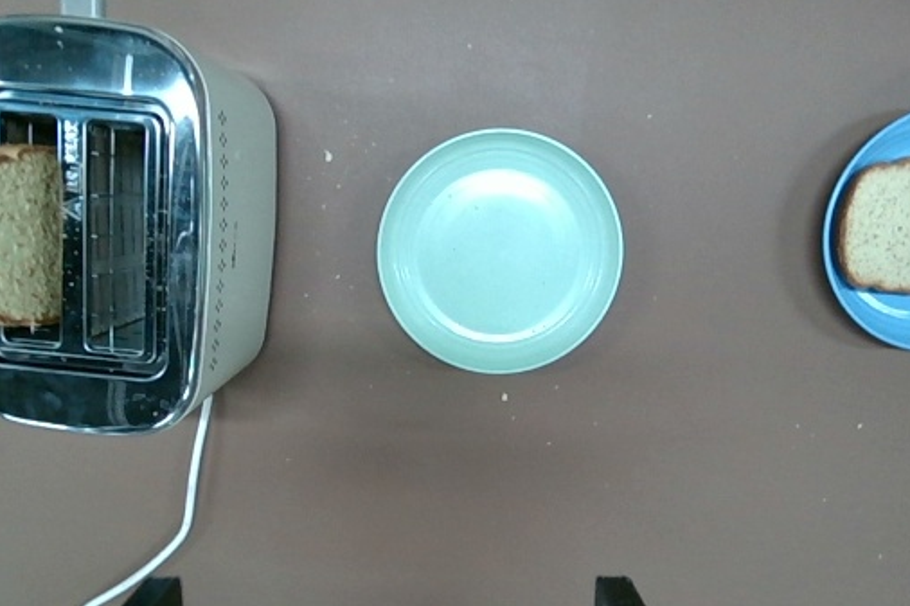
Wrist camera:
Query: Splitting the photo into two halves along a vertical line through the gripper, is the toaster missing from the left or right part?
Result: right
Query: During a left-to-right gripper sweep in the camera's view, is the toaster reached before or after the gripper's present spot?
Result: before
